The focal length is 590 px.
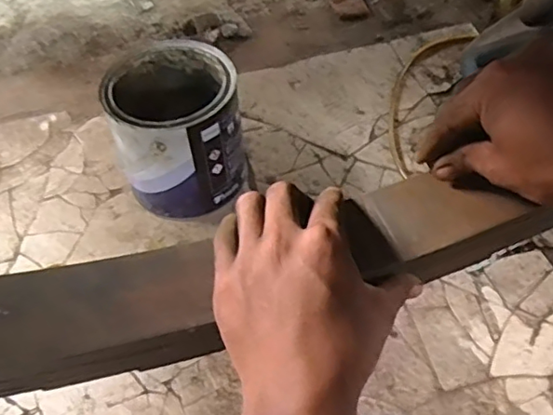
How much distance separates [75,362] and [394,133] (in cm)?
54.9

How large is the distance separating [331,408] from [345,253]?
84 millimetres

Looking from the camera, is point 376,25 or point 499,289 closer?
point 499,289

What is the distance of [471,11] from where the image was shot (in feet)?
2.91

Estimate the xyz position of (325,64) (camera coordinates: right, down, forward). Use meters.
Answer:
(0.071, -0.206, 0.846)

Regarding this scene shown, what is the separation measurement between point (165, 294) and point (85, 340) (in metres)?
0.05

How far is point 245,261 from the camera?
331 mm

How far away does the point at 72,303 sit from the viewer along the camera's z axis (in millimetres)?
326

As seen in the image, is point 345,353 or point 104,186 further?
point 104,186

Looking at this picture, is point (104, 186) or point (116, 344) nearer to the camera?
point (116, 344)

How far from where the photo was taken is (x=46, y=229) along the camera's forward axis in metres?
0.69

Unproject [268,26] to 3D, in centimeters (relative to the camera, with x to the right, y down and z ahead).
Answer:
(-1.2, -27.7, 89.5)

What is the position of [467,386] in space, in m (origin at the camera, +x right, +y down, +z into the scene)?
(0.185, 0.173, 0.565)

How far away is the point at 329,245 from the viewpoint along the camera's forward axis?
1.049ft

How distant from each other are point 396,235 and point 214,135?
0.934 ft

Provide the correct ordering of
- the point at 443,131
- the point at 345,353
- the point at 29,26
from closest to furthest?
the point at 345,353, the point at 443,131, the point at 29,26

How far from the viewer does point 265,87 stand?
0.82 m

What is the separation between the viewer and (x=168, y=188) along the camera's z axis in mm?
661

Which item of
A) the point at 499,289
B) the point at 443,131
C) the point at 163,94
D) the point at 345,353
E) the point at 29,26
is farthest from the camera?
the point at 29,26

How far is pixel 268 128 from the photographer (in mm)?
775

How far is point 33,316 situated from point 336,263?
0.17m

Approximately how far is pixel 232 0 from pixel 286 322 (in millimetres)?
739

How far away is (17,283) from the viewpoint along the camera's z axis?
326mm
